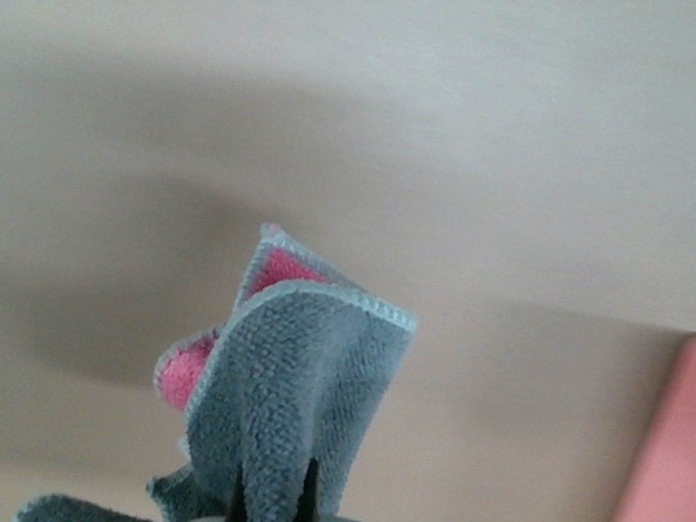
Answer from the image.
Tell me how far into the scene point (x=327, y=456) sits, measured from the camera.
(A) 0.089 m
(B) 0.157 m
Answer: (B)
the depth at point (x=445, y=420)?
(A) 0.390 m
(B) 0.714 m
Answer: (A)
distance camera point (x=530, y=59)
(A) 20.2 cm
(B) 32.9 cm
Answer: (B)
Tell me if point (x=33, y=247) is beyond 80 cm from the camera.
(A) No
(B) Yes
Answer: (A)
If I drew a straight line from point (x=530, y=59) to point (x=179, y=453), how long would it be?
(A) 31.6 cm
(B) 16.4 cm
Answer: (A)
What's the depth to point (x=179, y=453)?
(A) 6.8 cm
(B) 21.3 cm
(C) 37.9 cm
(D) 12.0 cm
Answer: (C)
